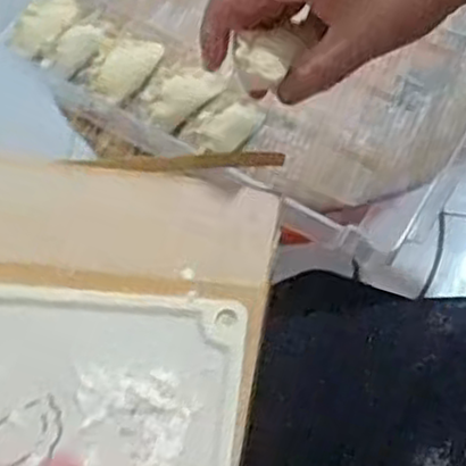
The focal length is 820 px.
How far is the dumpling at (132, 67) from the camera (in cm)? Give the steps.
Edge pixels: (153, 42), (108, 102)
Real size ≈ 5.1 cm
Size in pixels = √((153 − 108)² + (102 − 42)²) = 75 px
Depth = focal length × real size / size in pixels = 820 × 5.1 / 75 = 55.8 cm
